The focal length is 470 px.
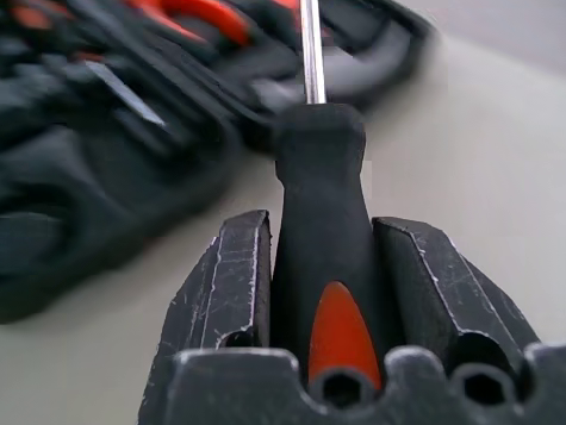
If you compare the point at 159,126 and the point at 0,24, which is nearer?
the point at 159,126

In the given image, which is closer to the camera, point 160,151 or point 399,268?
point 399,268

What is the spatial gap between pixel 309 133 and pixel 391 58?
18.8 centimetres

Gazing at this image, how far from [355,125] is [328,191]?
17 mm

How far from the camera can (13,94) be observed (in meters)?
0.247

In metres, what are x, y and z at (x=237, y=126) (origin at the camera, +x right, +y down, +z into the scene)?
(-0.022, -0.041, 0.228)

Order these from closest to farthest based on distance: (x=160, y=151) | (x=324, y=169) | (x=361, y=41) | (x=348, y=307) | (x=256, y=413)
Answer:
1. (x=256, y=413)
2. (x=348, y=307)
3. (x=324, y=169)
4. (x=160, y=151)
5. (x=361, y=41)

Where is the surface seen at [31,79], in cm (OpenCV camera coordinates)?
(-13.8, -7.3, 26.0)

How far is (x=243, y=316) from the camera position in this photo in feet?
0.198

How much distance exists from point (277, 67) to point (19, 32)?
171 mm

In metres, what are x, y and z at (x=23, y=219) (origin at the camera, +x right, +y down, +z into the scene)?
(-0.110, 0.003, 0.200)

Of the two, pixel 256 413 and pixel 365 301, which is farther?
pixel 365 301

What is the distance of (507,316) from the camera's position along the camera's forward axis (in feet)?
0.199

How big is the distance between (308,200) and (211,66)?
19.4 centimetres

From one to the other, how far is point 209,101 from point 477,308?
19.6cm

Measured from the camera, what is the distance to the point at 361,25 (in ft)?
0.963

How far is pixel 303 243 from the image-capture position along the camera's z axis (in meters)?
0.087

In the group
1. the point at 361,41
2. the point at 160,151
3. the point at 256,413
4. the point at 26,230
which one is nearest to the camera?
the point at 256,413

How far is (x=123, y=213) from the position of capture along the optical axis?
19.4 centimetres

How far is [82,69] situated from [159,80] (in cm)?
4.5

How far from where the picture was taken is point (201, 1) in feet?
0.986

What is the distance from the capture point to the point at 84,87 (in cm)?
25.3

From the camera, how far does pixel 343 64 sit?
263mm
